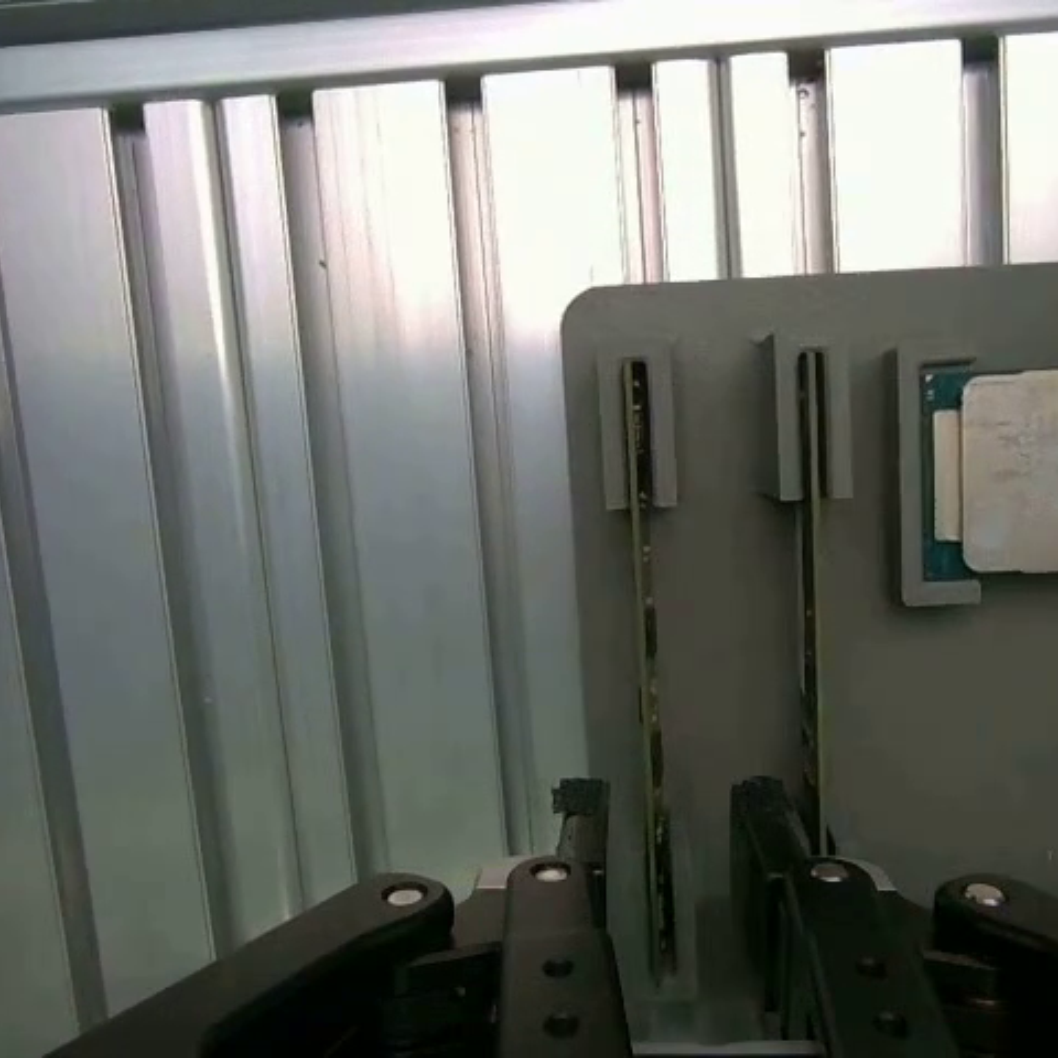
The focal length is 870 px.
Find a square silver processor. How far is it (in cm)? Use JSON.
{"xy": [1052, 479], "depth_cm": 18.8}
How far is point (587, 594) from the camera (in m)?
0.208
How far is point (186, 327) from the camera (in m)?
0.210
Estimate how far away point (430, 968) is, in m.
0.094
